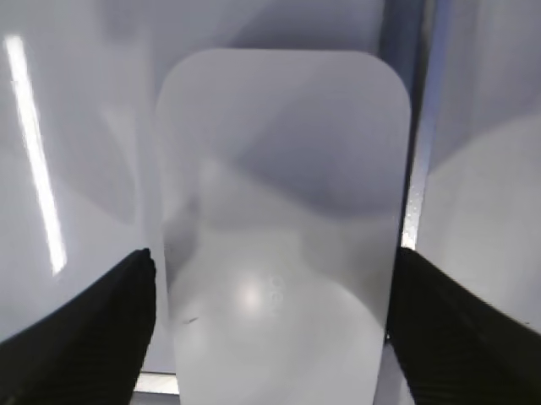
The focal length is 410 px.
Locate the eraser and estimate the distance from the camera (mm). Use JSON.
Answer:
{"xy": [279, 194], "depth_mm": 104}

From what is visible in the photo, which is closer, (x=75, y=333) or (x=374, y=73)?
(x=75, y=333)

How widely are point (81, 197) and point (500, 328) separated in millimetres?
135

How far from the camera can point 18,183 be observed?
150 mm

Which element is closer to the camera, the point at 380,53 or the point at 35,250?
the point at 380,53

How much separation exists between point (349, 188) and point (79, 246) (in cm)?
11.0

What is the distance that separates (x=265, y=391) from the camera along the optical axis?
0.128 m

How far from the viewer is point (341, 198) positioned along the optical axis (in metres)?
0.104

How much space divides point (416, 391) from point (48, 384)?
8.0 centimetres

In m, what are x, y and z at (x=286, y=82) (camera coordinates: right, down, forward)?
(0.003, -0.025, 0.099)

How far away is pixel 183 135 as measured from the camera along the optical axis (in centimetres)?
10.2

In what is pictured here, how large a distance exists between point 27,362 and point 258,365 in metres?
0.071

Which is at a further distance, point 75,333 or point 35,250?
point 35,250

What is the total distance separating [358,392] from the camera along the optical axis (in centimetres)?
12.8

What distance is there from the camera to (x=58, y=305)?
0.169m

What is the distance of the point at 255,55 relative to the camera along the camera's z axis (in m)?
0.098

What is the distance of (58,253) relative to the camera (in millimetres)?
160

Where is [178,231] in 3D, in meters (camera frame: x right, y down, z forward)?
(-0.025, 0.012, 0.109)
